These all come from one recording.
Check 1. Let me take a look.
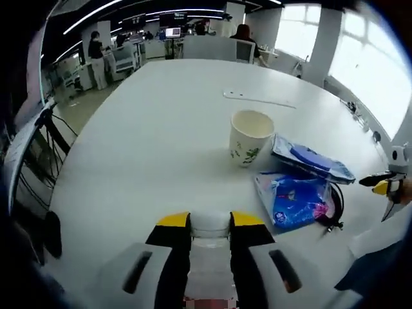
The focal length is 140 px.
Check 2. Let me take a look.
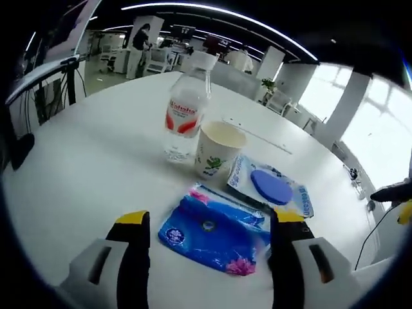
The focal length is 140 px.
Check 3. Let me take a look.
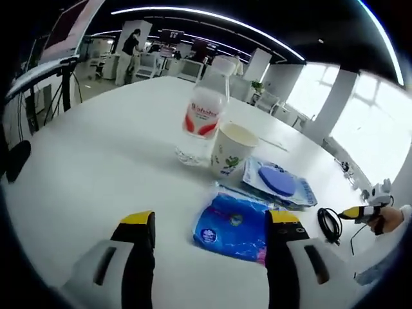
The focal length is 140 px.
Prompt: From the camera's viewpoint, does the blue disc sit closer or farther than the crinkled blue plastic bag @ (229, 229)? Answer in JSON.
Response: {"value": "farther"}

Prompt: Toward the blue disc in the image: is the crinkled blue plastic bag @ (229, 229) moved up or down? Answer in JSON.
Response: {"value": "up"}

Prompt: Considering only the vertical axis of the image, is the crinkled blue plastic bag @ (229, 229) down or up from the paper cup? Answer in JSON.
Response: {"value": "down"}

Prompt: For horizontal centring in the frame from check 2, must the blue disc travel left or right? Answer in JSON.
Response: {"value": "left"}

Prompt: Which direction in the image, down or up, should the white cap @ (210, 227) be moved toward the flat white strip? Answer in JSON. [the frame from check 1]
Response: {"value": "up"}

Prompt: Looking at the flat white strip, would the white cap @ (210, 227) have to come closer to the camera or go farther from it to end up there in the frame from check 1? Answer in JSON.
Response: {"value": "farther"}

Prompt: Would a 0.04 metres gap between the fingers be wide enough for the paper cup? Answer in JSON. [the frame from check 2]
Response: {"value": false}

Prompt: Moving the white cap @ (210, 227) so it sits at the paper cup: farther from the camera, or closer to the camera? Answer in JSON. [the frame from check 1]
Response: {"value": "farther"}

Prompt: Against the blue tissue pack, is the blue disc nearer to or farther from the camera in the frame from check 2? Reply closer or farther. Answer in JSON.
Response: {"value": "farther"}

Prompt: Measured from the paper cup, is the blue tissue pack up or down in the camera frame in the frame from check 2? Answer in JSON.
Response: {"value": "down"}

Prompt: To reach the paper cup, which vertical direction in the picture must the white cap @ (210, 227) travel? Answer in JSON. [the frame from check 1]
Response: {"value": "up"}

